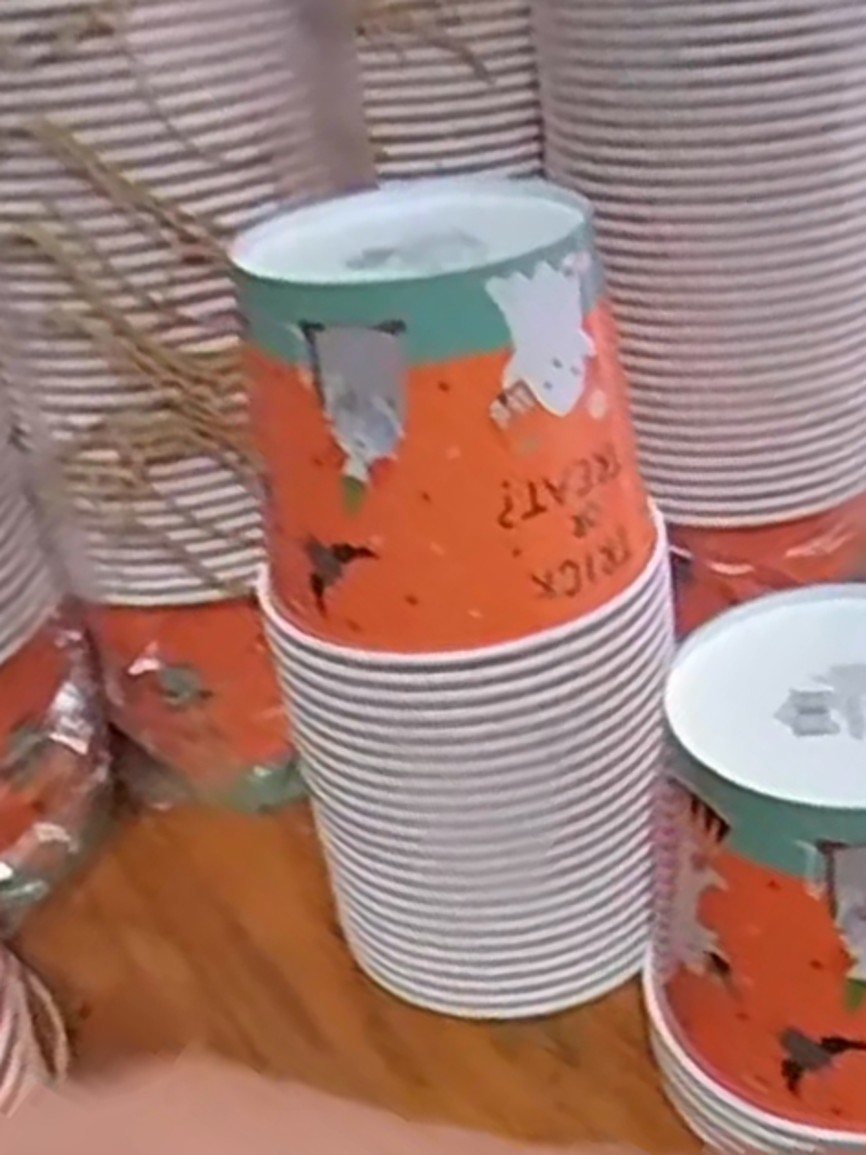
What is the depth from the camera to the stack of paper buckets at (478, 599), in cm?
53.5
